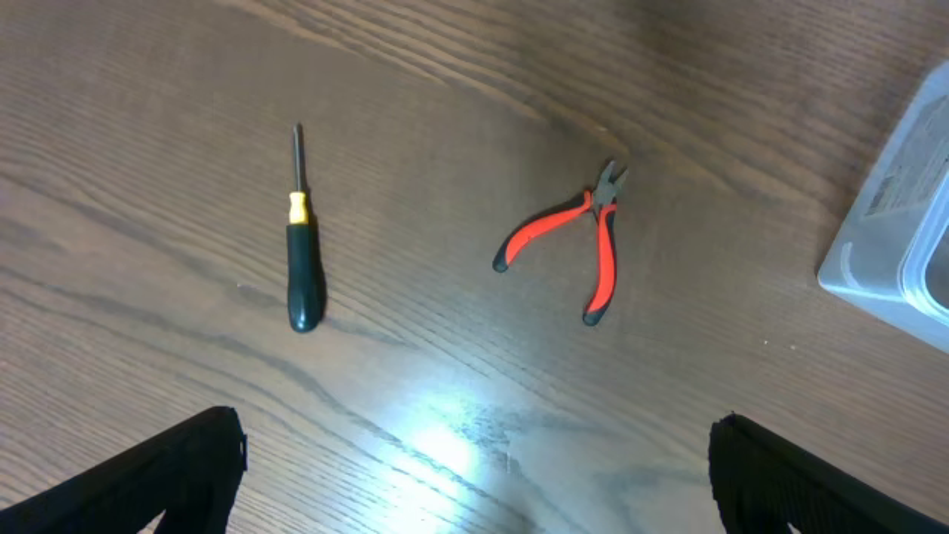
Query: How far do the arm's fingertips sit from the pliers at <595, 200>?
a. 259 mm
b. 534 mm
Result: a
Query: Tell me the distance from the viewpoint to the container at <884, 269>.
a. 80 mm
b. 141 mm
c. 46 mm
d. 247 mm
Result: d
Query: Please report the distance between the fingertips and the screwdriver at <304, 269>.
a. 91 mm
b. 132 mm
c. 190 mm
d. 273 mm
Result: d
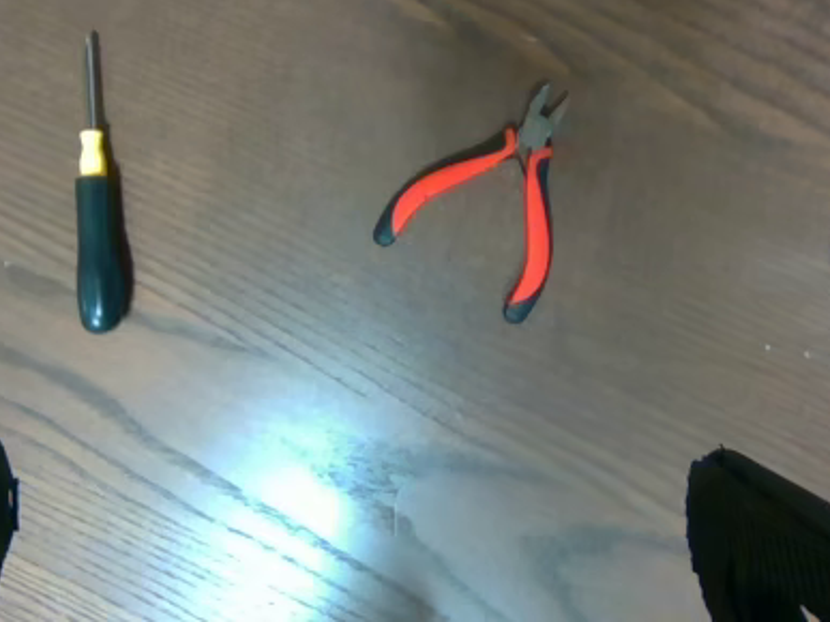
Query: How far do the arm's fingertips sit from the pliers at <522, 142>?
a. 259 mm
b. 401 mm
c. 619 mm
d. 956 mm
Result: a
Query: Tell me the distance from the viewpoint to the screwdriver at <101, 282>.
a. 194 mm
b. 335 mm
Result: b
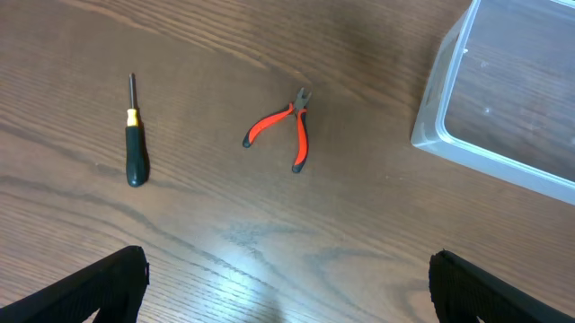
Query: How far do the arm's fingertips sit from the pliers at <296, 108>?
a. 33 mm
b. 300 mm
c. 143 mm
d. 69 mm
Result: b
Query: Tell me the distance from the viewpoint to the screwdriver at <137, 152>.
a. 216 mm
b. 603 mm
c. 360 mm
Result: c
